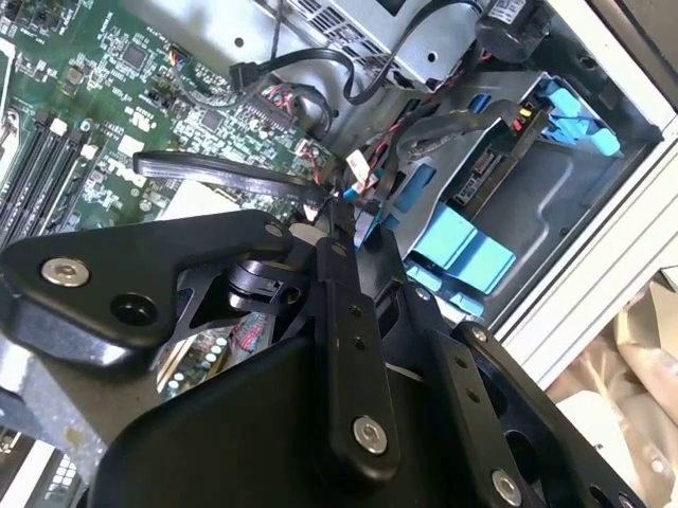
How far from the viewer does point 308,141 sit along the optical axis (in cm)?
30.7

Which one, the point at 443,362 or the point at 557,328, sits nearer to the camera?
the point at 443,362

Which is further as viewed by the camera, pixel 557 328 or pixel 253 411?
pixel 557 328

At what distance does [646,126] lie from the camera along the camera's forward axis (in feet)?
0.636

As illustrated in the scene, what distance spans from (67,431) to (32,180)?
0.274 meters

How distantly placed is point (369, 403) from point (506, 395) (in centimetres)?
4.7

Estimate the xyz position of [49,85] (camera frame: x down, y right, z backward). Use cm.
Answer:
(-10.5, -18.1, -26.0)

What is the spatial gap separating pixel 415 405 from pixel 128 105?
0.276 meters

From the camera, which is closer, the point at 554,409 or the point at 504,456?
the point at 504,456

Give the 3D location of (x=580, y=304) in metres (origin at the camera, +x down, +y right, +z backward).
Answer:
(0.057, 0.267, -0.459)

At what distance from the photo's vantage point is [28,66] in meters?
0.254

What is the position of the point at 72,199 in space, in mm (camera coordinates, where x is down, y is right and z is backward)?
(-36, -180, -283)

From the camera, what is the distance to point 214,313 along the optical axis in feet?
0.333

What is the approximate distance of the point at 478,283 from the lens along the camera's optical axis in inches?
8.71

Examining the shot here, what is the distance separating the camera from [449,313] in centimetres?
22.6

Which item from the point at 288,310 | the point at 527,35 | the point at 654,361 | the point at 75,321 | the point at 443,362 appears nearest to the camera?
the point at 75,321

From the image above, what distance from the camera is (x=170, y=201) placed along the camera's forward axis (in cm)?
30.0

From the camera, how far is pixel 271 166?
12.15 inches

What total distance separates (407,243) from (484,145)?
6.1 cm

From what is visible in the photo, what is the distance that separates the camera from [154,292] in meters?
0.072

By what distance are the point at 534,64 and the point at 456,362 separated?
0.181 m

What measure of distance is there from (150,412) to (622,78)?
21.4cm

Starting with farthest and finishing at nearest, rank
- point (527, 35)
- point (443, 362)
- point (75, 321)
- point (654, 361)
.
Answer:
point (654, 361), point (527, 35), point (443, 362), point (75, 321)
